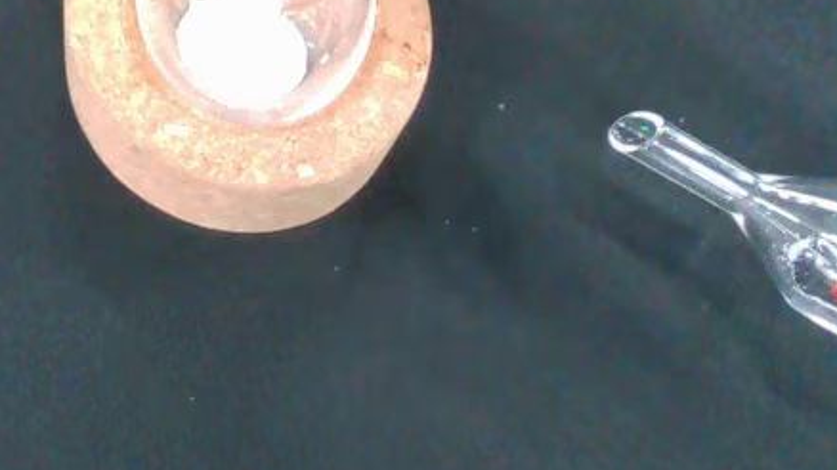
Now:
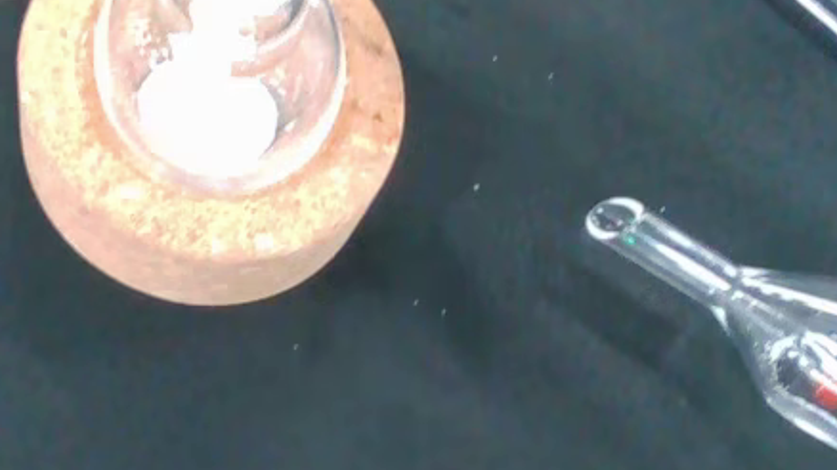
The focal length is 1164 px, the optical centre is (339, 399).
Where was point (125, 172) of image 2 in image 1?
[172, 111]
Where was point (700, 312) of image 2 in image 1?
[720, 218]
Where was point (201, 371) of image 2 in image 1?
[248, 296]
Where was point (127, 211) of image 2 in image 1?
[175, 147]
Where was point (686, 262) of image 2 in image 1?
[706, 171]
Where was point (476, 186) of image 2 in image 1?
[501, 106]
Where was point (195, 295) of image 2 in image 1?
[241, 223]
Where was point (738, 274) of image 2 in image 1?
[756, 180]
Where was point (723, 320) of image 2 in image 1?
[742, 225]
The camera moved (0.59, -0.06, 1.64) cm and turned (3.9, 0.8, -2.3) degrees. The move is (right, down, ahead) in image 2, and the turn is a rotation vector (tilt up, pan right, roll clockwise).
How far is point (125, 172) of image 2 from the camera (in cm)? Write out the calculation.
In image 1: (172, 111)
Lens distortion: small
Without the rotation = (172, 111) rotated by (-3.9, -0.8, 2.3) degrees = (168, 187)
Disparity in x = 168 − 125 = 43 px
Pixels from centre = 168 − 339 = -171 px
Depth = (focal length × move right − pixels from centre × move ahead) / disparity = (1164 × 0.59 − (-171) × 1.64) / 43 = (686.76 − (-280.44)) / 43 = 967.2 / 43 = 22.5 cm
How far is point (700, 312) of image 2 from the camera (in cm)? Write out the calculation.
In image 1: (720, 218)
Lens distortion: small
Without the rotation = (720, 218) rotated by (-3.9, -0.8, 2.3) degrees = (704, 314)
Disparity in x = 704 − 700 = 4 px, too small to triangulate
Depth ≈ 28.6 cm
